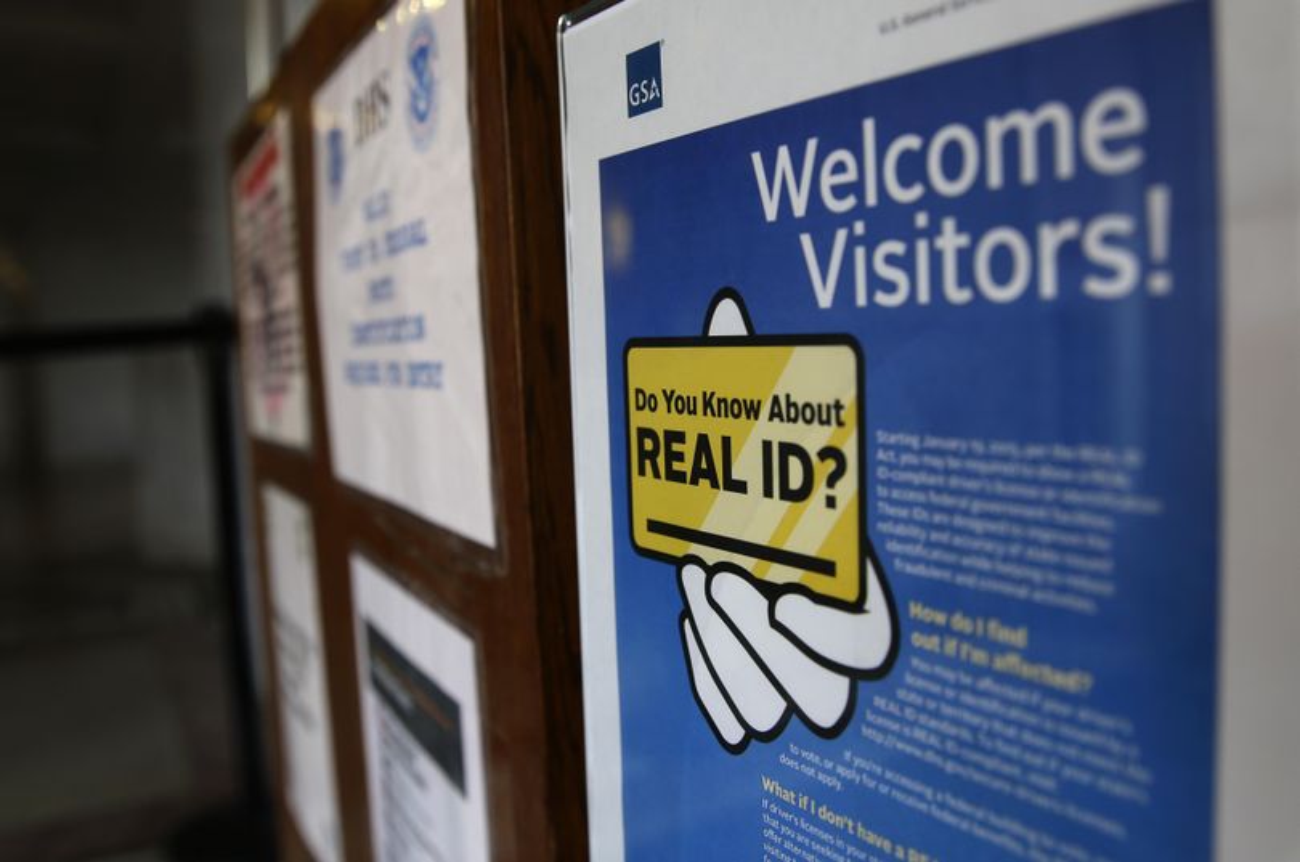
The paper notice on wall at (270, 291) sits 42 in from the camera.
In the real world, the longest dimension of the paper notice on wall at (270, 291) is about 11 in.
